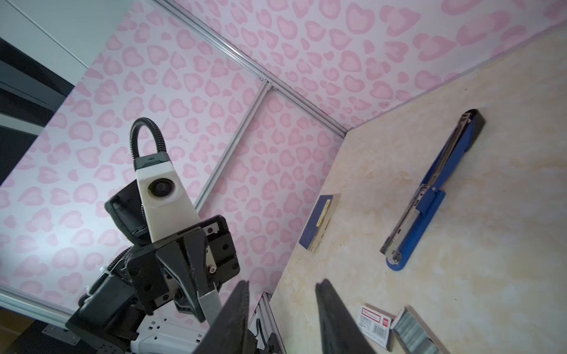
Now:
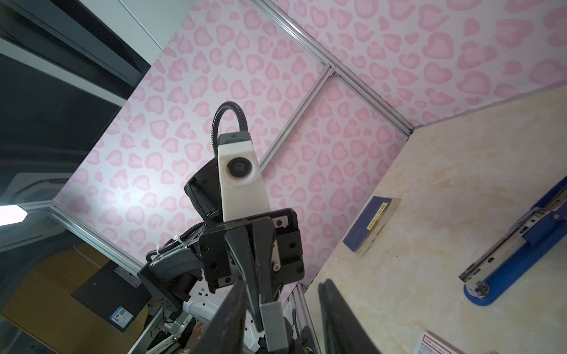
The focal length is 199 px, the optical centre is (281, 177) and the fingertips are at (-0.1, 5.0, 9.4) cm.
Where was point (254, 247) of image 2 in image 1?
[187, 257]
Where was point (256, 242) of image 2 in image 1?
[189, 252]
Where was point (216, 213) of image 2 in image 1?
[142, 231]
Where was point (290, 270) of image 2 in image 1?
[226, 269]
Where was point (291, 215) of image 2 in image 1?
[220, 221]
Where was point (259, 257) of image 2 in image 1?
[194, 264]
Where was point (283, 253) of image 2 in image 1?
[217, 256]
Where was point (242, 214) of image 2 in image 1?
[172, 230]
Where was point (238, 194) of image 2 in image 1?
[164, 212]
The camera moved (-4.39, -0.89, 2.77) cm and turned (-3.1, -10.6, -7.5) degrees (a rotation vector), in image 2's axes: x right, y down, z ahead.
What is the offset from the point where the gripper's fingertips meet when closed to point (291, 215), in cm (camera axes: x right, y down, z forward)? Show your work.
In image 1: (220, 221)
Lens distortion: small
Corrected for the turn = (220, 221) rotated by (3.1, 10.6, 7.5) degrees = (255, 203)
Disparity in x = 255 - 291 = -36 px
Pixels from centre = 255 - 281 = -26 px
Depth = (focal length * move right - pixels from centre * move ahead) / disparity = (199 * (-4.39) - (-26) * 2.77) / (-36) = (-873.61 - (-72.02)) / (-36) = -801.59 / (-36) = 22.3 cm
Right of the camera ~ 1.1 cm
Down from the camera ~ 4.0 cm
From the fingertips = (right, down, depth) - fingertips = (1.1, 4.0, 22.3) - (-0.1, 5.0, 9.4) = (1.2, -1.0, 12.9) cm
Between the fingers? no
